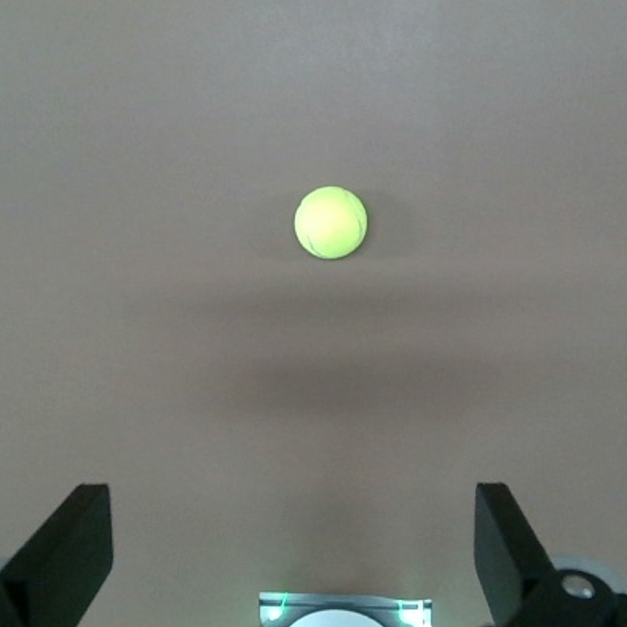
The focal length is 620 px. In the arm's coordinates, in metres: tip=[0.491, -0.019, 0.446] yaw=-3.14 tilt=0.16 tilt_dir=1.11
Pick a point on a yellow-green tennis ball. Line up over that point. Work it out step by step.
Yellow-green tennis ball: pixel (331, 222)
Spot straight below the gripper: (356, 227)
Gap right in the image: about -0.023 m
Gap up in the image: about 0.006 m
Image right, in the arm's axes = (cos(yaw), sin(yaw)) = (cos(-3.14), sin(-3.14)) = (-1.000, -0.002)
Image up, in the arm's axes = (-sin(yaw), cos(yaw)) = (0.002, -1.000)
Move = gap right * image right + gap up * image up = -0.023 * (-1.000, -0.002) + 0.006 * (0.002, -1.000) = (0.023, -0.006) m
Goal = tip + move = (0.491, -0.019) + (0.023, -0.006) = (0.514, -0.025) m
Distance to move = sqrt(0.023^2 + (-0.006)^2) = 0.024 m
Lined up already (within 0.02 m)? 0.024 >= 0.02, so no
